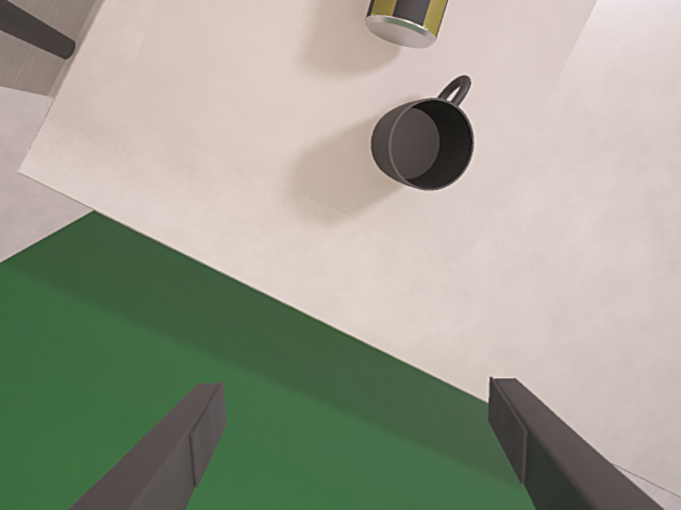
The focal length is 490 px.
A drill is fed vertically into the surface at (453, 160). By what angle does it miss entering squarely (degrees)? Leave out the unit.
88
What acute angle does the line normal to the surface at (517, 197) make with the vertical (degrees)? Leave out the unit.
0
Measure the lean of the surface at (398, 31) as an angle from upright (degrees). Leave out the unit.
0
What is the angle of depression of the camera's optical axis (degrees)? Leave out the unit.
71
